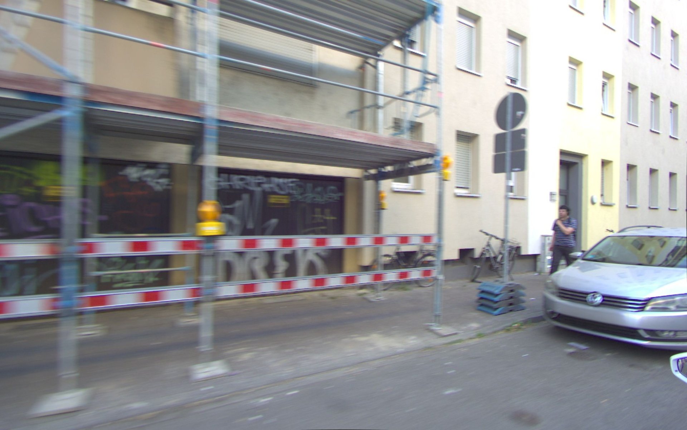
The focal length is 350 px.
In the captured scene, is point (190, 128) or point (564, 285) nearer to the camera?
point (190, 128)

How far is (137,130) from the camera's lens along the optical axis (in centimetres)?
421

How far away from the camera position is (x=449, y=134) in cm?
799

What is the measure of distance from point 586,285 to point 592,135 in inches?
355

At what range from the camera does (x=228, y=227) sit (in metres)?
5.84

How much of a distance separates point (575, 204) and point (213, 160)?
35.4ft

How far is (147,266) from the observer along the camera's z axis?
5209mm

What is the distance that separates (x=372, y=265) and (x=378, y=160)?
6.50 feet

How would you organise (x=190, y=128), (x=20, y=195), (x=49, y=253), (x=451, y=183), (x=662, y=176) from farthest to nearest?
(x=662, y=176) > (x=451, y=183) > (x=20, y=195) > (x=190, y=128) > (x=49, y=253)

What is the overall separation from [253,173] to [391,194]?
2750 millimetres

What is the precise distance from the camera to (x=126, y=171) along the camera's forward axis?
5099 millimetres

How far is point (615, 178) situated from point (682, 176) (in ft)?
22.2

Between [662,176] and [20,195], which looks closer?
[20,195]

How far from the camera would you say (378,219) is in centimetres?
624

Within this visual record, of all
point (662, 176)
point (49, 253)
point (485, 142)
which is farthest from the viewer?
point (662, 176)

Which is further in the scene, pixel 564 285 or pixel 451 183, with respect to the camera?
pixel 451 183

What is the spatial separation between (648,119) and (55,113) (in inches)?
713

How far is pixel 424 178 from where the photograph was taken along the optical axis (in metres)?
7.63

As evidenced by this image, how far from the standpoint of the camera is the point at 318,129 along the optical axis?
6524 millimetres

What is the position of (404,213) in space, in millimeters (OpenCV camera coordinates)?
(1212, -92, 7329)

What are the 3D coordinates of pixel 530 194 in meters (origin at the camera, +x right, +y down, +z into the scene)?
(5.04, -0.61, 9.61)

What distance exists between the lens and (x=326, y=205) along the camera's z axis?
21.8ft

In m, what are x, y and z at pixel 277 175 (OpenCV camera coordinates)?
(-1.21, -0.71, 6.24)
